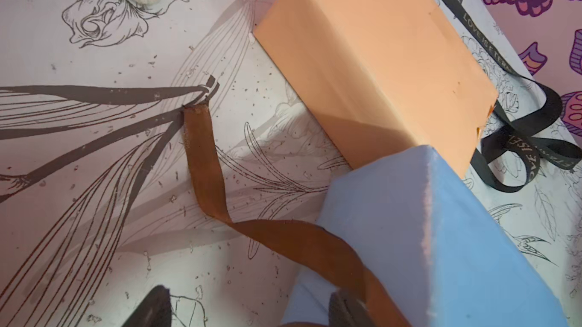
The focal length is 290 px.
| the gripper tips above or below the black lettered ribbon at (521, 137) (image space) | below |
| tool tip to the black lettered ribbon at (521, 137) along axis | 23.0 cm |
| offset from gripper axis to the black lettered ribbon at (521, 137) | 30.6 cm to the right, 5.6 cm down |
